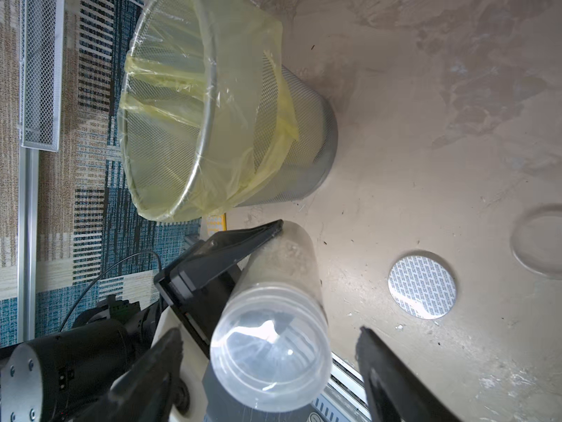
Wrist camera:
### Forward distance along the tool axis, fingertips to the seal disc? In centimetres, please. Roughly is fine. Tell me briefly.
Approx. 20 cm.

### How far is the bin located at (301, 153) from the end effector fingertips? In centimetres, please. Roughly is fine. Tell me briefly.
approx 30 cm

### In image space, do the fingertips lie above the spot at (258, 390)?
Yes.

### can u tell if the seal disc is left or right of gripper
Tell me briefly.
Right for the seal disc.

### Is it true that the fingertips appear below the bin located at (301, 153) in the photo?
Yes.

